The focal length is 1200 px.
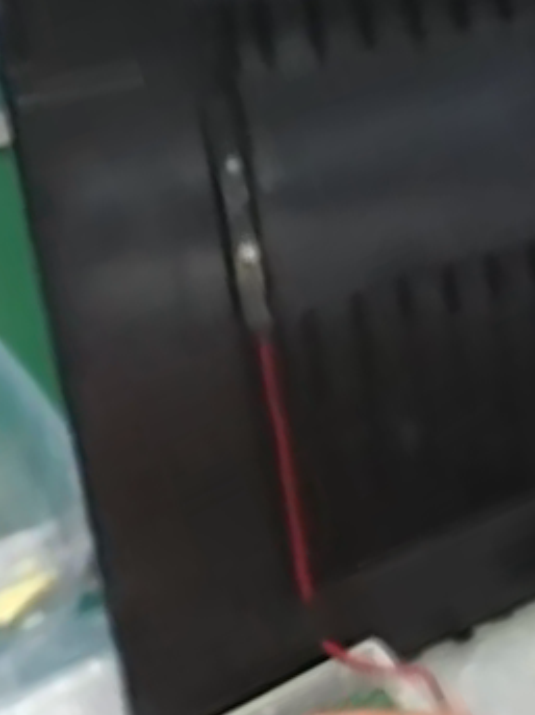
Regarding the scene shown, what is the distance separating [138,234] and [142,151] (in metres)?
0.025

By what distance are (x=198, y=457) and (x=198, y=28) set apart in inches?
5.35

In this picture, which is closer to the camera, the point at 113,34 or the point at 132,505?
the point at 113,34

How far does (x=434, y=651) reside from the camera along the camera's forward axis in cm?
45.2

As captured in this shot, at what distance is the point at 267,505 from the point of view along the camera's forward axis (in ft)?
1.337

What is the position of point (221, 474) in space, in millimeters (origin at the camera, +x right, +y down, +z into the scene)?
(-14, 37, 398)

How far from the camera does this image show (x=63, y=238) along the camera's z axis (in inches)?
14.10

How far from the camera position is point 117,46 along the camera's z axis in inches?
13.79

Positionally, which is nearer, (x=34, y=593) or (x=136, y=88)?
(x=136, y=88)

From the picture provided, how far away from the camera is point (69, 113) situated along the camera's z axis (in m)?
0.349

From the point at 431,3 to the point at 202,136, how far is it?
0.099 m

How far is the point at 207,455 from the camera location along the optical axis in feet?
1.294

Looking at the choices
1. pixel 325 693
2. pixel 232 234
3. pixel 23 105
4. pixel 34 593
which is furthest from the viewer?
pixel 34 593

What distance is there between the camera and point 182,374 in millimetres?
384

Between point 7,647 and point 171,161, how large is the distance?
0.192 m

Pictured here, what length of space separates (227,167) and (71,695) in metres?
0.186

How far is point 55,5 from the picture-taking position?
1.121 ft

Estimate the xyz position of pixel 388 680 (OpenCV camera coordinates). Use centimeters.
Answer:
(4.1, 10.8, 42.0)

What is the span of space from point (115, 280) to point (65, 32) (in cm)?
7.5

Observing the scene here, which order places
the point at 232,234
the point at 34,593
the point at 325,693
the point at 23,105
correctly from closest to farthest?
the point at 23,105, the point at 232,234, the point at 325,693, the point at 34,593

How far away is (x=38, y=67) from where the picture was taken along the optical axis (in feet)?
1.126

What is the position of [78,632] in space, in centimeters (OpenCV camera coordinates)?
(-6.6, 9.5, 44.5)

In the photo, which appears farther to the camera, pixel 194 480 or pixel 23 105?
pixel 194 480
